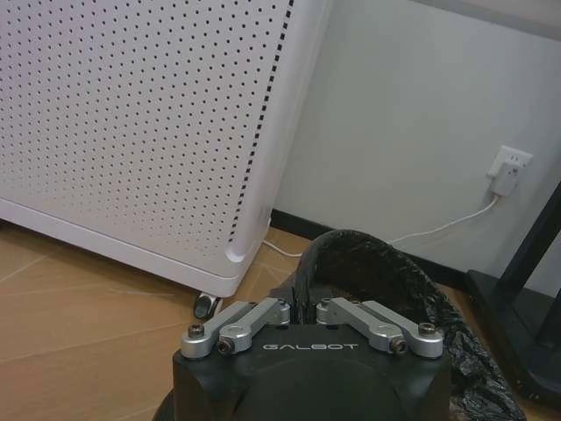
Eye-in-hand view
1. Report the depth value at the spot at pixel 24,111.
about 54.4 centimetres
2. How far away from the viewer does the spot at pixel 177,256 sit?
about 59.0 centimetres
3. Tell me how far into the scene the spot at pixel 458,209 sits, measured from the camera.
about 95.9 centimetres
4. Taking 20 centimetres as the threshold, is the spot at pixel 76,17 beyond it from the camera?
yes
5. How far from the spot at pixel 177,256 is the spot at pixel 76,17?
about 38.4 centimetres
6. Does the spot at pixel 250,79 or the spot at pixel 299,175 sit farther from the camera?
the spot at pixel 299,175
